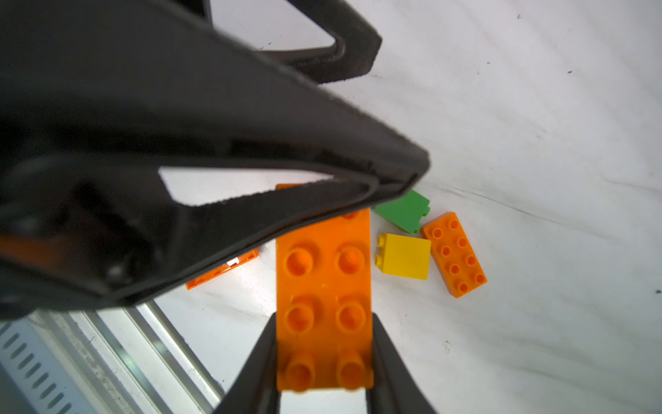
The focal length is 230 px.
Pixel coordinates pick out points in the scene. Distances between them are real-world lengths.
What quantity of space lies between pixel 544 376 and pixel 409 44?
0.31 meters

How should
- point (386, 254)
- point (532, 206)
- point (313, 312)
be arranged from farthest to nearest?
point (532, 206) > point (386, 254) > point (313, 312)

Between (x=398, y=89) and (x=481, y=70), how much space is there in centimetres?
8.3

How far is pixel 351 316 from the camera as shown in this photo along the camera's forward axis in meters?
0.08

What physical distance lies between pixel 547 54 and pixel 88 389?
51.1 centimetres

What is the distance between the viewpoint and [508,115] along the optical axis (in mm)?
219

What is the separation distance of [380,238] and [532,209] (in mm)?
148

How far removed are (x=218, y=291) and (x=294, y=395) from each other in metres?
0.11

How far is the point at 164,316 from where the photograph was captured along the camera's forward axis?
0.21 meters

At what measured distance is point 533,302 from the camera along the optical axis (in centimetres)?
21.1

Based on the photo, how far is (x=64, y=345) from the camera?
0.21 metres

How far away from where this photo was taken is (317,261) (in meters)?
0.08

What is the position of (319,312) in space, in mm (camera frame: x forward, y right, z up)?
(77, -1, -35)

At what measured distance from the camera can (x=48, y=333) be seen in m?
0.21

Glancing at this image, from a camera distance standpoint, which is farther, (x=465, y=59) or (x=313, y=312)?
(x=465, y=59)

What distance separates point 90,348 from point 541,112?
461 mm

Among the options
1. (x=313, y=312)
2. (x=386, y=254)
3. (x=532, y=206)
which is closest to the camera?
(x=313, y=312)

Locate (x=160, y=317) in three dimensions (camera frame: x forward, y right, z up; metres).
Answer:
(0.208, -0.146, -0.100)

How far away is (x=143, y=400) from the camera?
0.20 metres

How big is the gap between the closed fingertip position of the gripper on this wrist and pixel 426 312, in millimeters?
154

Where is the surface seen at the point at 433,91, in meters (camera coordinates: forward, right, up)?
(0.218, 0.105, 0.094)

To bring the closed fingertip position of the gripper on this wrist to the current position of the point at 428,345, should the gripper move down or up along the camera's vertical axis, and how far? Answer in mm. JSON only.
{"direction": "down", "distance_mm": 73}

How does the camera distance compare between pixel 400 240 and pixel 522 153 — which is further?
pixel 522 153

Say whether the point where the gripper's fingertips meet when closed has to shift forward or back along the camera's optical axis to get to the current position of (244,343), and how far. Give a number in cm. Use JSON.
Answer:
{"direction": "forward", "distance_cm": 11.2}

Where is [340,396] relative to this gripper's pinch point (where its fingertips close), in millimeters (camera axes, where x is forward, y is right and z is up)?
(111, 14, -114)

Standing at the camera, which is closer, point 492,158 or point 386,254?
point 386,254

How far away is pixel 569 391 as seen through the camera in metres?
0.21
